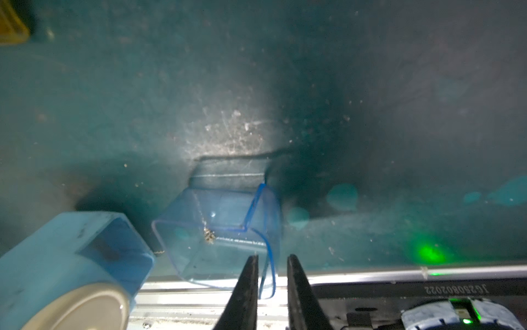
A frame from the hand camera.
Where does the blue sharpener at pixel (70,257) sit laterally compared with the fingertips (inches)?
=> left: 3.9 inches
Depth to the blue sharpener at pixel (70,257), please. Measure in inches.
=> about 3.6 inches
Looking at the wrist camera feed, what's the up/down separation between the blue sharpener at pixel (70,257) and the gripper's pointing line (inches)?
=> up: 0.3 inches
